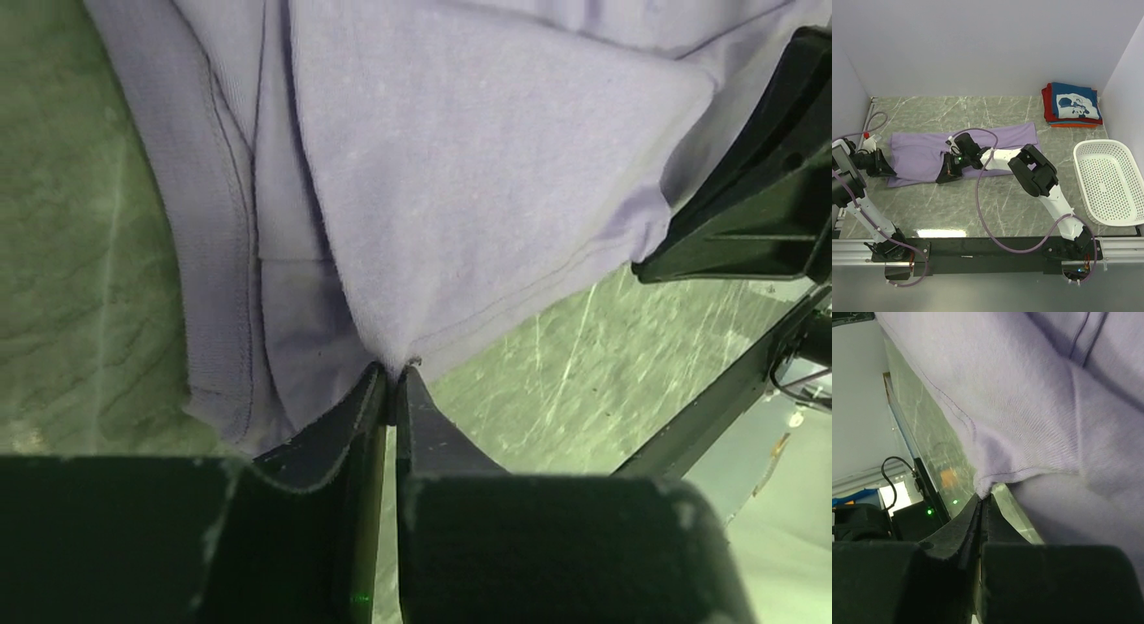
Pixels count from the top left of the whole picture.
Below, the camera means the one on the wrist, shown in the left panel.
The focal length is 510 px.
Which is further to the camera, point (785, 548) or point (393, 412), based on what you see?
point (785, 548)

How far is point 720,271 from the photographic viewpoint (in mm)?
258

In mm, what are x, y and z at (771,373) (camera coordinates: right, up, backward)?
(438, -72, -617)

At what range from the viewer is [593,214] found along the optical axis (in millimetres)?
202

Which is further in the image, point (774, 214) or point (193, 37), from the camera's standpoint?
point (774, 214)

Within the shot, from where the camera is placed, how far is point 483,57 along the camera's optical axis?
15.8cm

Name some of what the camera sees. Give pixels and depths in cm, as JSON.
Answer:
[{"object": "lavender hem", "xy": [430, 195], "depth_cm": 16.0}]

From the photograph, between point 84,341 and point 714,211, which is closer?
point 84,341

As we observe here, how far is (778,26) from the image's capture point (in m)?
0.26

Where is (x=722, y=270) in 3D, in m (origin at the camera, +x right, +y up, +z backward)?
(0.158, 0.023, -0.258)

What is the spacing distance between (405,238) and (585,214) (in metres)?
0.08

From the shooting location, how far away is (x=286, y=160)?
13.1cm

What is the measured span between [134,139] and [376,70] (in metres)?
0.06

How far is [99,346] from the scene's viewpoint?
0.414ft

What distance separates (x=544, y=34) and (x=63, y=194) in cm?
15.0

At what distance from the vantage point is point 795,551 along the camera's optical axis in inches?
46.95

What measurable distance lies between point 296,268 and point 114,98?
59mm

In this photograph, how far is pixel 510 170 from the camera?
0.18 metres
